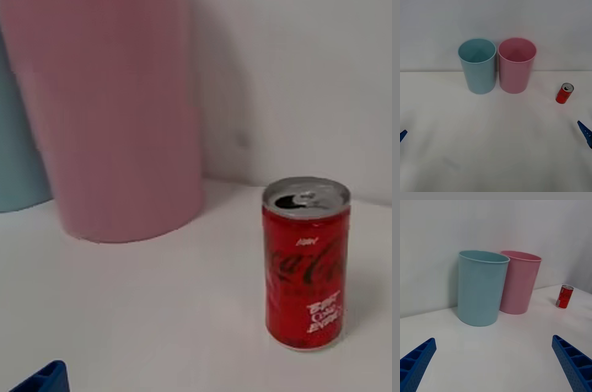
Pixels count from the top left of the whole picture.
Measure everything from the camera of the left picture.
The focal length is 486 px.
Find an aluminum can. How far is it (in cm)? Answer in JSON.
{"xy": [306, 263], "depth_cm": 27.8}
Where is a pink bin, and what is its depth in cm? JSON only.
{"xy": [110, 100], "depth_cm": 37.9}
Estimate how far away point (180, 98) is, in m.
0.419
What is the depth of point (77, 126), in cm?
38.8
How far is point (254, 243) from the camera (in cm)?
43.1
